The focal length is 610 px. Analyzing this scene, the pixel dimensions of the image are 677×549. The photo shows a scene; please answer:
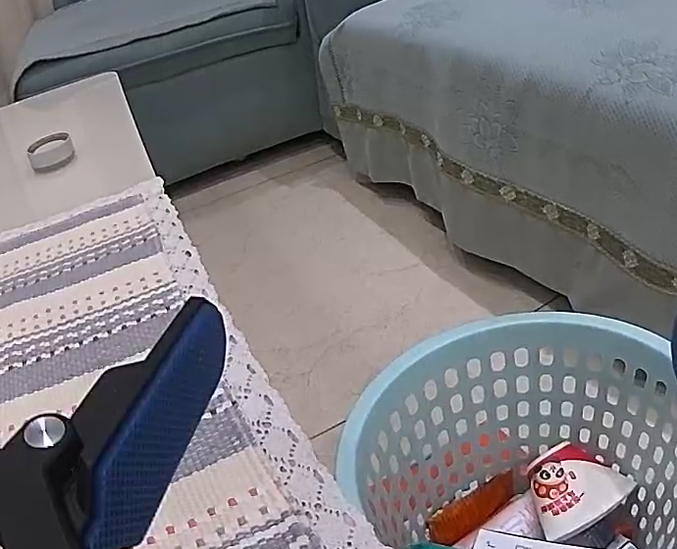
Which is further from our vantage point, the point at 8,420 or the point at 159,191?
the point at 159,191

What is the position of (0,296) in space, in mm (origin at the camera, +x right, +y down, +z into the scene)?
(-318, 36, 505)

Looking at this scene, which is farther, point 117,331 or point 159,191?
point 159,191

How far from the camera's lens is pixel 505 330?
468 millimetres

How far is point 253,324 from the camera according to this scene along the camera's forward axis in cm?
105.9

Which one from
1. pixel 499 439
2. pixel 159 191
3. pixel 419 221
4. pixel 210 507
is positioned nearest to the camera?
pixel 210 507

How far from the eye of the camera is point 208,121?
4.627 feet

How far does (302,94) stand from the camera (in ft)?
4.859

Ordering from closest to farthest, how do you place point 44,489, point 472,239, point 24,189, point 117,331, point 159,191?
point 44,489 < point 117,331 < point 159,191 < point 24,189 < point 472,239

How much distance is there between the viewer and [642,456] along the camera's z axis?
45.2cm

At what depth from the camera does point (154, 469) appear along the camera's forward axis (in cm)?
9.6

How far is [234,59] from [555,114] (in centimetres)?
88.3

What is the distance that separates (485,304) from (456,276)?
0.091 m

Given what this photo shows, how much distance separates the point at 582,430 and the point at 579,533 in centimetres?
9.7

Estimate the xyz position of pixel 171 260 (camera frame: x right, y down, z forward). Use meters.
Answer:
(-0.144, -0.008, 0.510)

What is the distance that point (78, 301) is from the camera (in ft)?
1.566

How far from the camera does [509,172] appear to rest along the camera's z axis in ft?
2.803

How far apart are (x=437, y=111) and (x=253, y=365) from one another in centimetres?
68.3

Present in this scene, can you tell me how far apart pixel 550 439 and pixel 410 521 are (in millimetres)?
149

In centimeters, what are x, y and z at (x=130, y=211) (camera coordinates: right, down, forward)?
(-21.8, -5.7, 60.3)

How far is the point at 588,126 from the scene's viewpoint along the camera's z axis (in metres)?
0.675

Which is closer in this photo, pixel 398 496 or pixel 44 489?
pixel 44 489

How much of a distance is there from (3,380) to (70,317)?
8.1 centimetres
